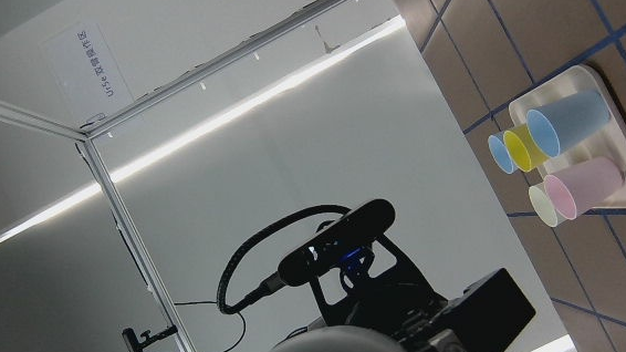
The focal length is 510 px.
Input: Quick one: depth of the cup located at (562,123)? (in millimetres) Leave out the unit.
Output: 704
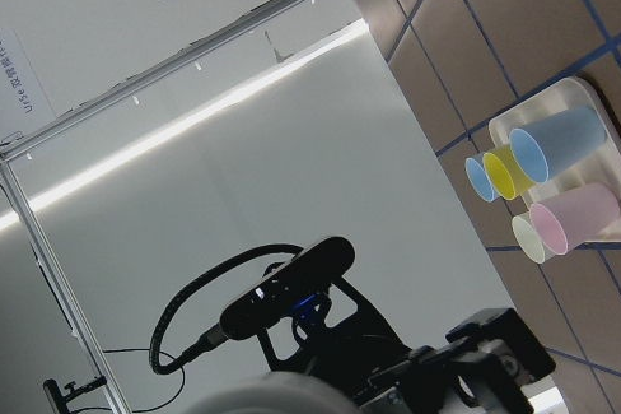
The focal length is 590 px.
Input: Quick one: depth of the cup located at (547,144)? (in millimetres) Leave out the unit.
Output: 706
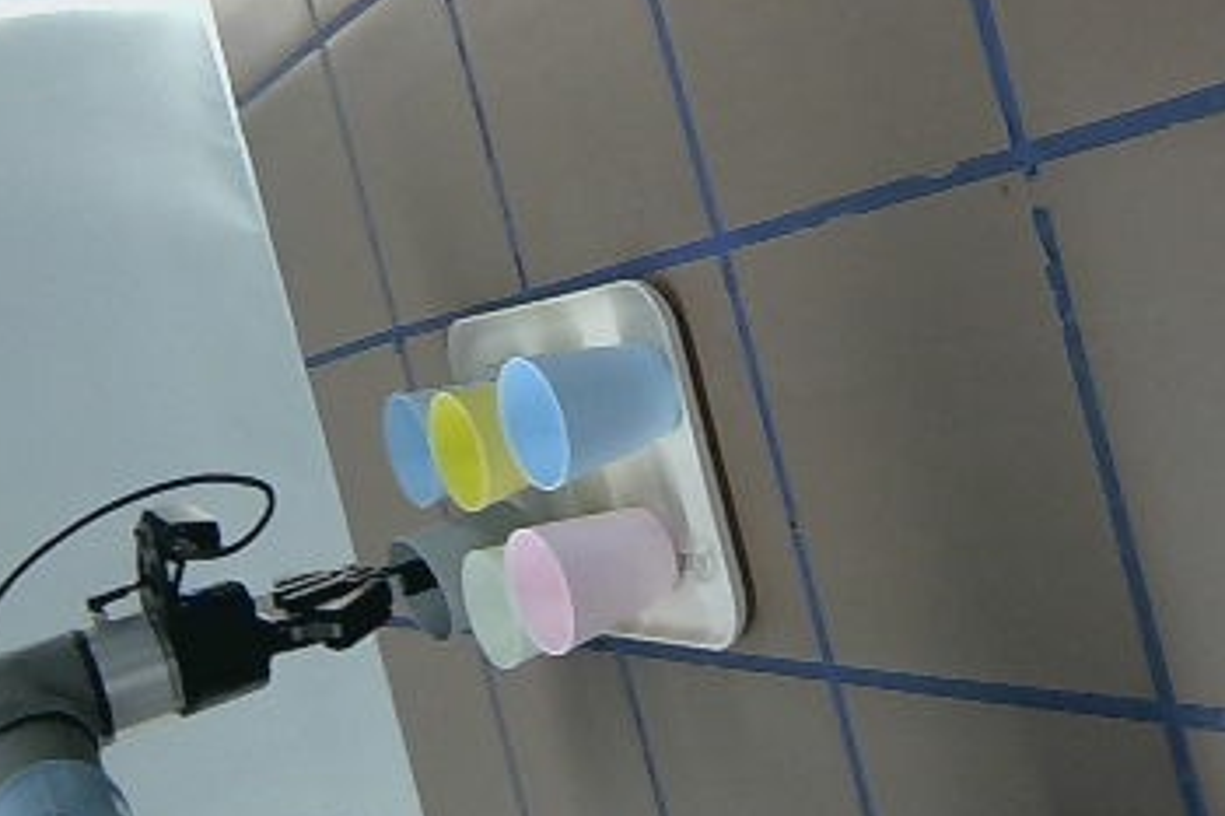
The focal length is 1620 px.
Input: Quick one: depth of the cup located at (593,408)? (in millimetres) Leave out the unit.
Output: 909
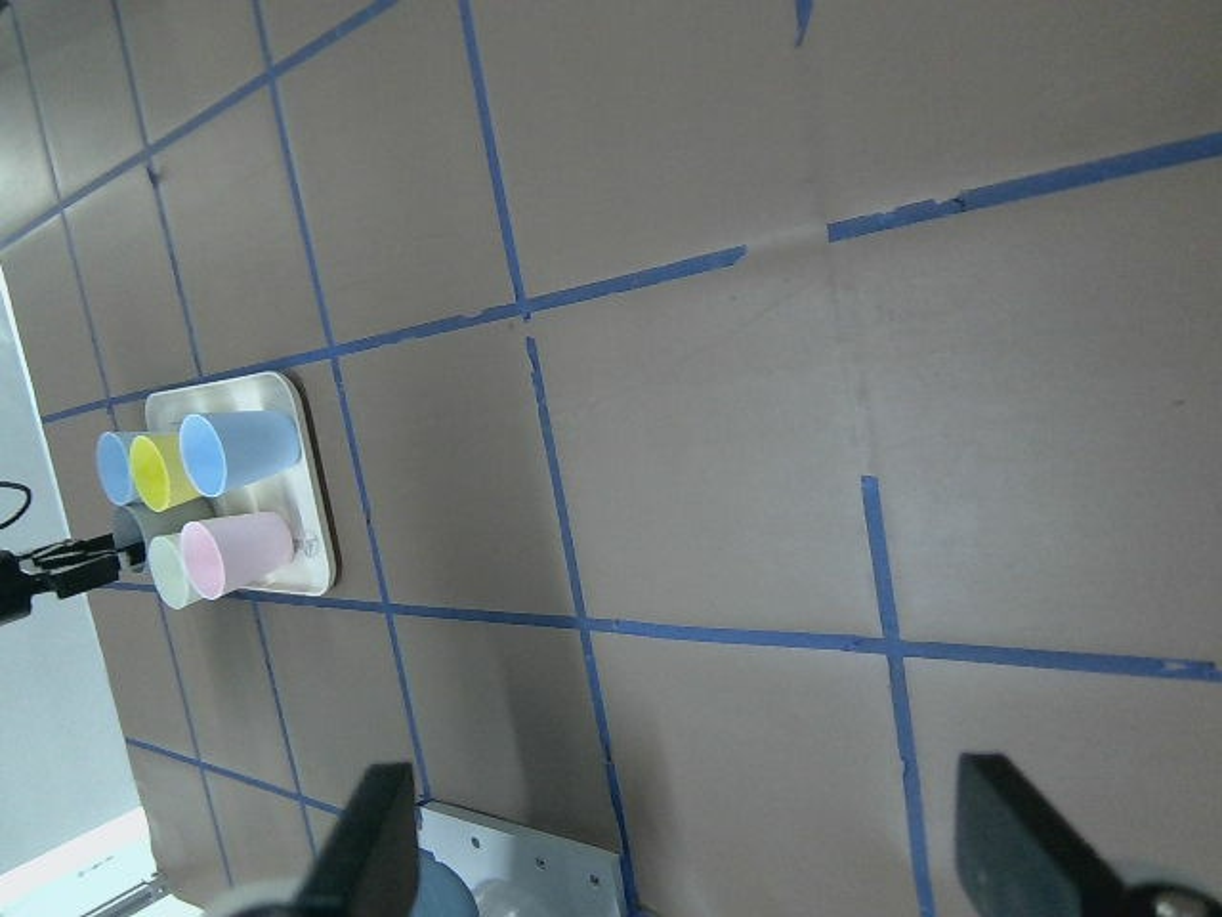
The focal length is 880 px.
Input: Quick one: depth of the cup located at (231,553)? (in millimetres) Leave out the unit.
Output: 841
